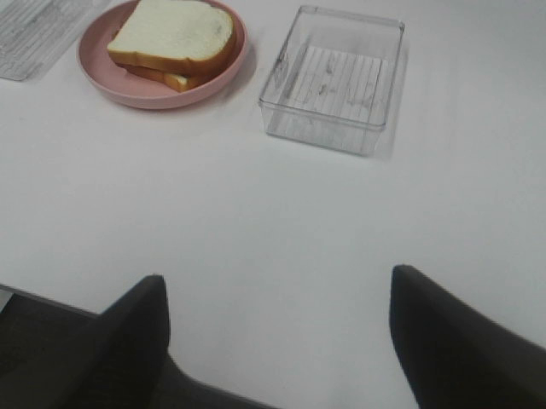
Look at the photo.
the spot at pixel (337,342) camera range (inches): 13.3
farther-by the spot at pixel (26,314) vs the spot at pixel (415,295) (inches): 12.4
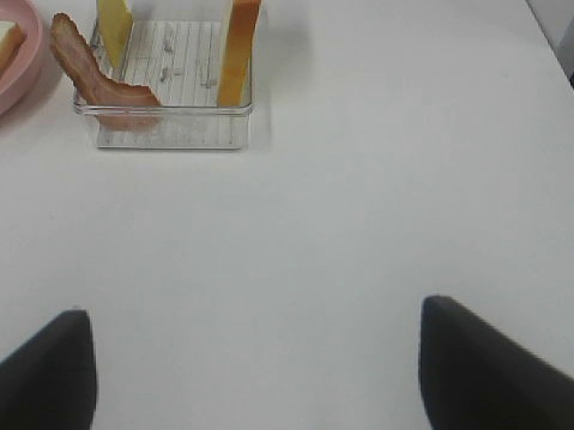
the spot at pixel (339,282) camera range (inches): 15.7
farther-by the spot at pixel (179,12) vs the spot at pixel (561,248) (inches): 5.3
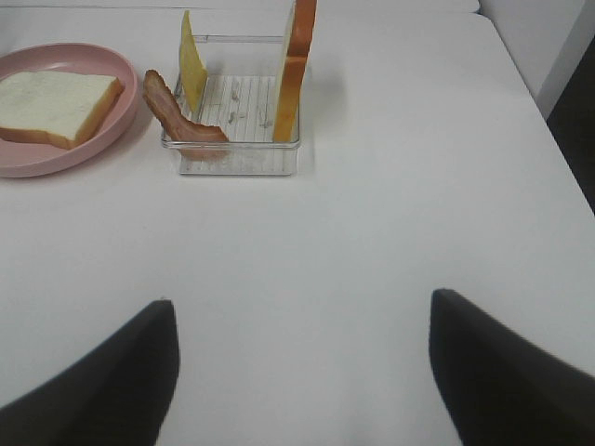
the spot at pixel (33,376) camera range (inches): 13.4
